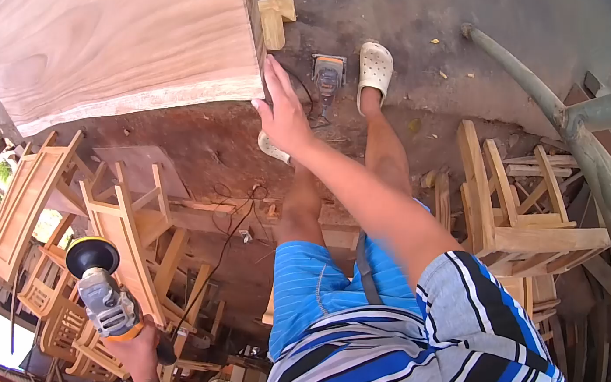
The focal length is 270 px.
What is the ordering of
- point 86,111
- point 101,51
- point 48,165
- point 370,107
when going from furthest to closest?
point 48,165 → point 370,107 → point 86,111 → point 101,51

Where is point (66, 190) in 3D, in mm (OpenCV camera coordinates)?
(-1502, 14, 1213)

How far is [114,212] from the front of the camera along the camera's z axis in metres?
1.278

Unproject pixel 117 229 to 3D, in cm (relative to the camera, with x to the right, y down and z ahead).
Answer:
(-112.2, 24.9, 133.6)

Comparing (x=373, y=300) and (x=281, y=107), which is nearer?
(x=281, y=107)

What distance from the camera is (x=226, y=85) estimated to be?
398 millimetres

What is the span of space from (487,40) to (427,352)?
726 millimetres

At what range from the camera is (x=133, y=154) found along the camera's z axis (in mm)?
1514

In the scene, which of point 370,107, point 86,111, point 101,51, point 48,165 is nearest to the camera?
point 101,51

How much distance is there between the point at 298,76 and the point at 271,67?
20.90 inches

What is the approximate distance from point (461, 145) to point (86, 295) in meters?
1.151

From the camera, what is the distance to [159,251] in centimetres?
201.0

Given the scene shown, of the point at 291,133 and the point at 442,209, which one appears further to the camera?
the point at 442,209

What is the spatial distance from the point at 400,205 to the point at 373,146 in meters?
0.424

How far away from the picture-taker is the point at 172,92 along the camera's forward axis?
414mm

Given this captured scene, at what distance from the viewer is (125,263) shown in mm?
1459

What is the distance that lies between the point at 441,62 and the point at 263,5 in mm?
603

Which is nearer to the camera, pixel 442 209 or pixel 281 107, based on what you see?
pixel 281 107

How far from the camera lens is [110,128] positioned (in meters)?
1.296

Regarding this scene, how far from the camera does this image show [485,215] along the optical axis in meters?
0.731

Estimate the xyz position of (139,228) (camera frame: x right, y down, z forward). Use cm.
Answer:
(-102.5, 24.7, 144.5)

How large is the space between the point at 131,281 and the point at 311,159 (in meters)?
1.749

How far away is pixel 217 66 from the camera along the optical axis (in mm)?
369
